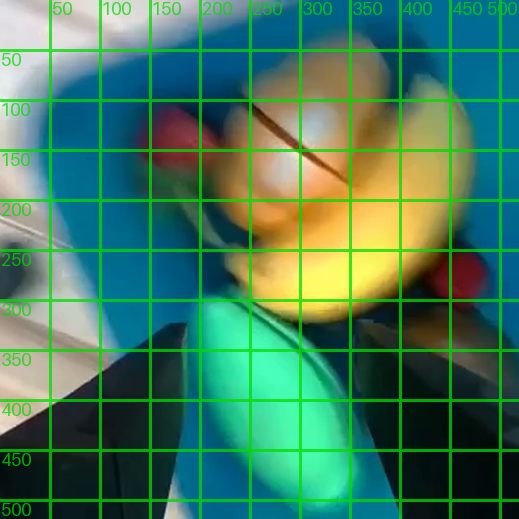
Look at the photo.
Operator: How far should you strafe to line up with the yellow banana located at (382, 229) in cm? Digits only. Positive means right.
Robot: 3.6
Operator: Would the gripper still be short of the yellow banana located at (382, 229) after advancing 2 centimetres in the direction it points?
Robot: Yes.
